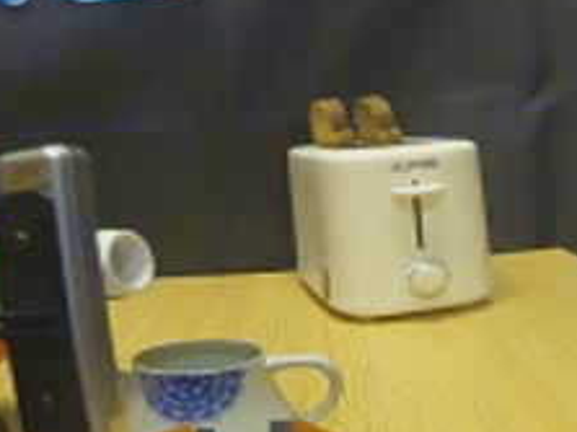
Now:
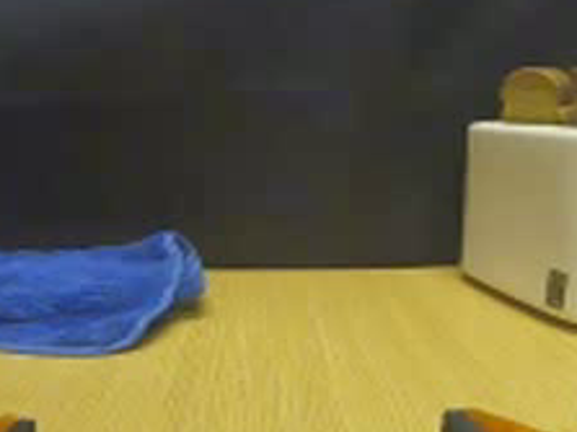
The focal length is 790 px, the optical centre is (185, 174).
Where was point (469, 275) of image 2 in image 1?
[299, 277]
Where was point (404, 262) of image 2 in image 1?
[256, 268]
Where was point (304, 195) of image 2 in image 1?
[157, 217]
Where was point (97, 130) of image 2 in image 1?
out of view
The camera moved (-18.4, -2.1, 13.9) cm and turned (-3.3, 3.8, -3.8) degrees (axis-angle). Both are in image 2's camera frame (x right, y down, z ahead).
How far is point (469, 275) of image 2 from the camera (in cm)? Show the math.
In image 1: (299, 277)
Lens distortion: too large to triangulate
Depth by eye ≈ 62.2 cm
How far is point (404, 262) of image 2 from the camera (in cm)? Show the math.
In image 1: (256, 268)
Lens distortion: too large to triangulate
Depth by eye ≈ 66.8 cm
